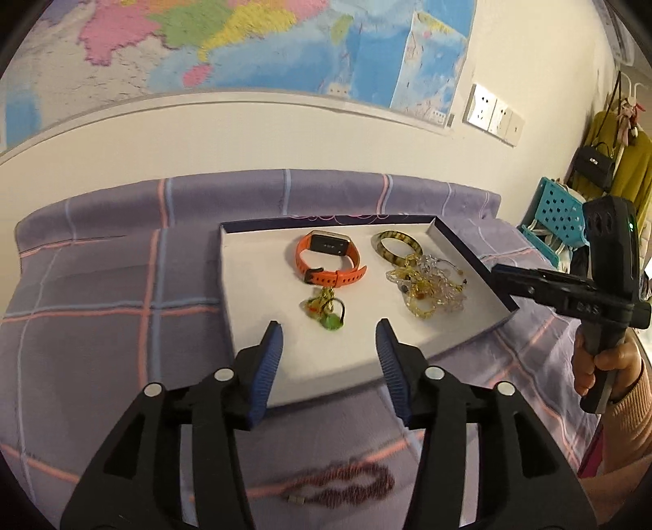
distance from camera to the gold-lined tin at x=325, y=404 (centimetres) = Gold-lined tin not found.
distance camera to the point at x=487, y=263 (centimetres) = 33
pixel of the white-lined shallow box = x=253, y=285
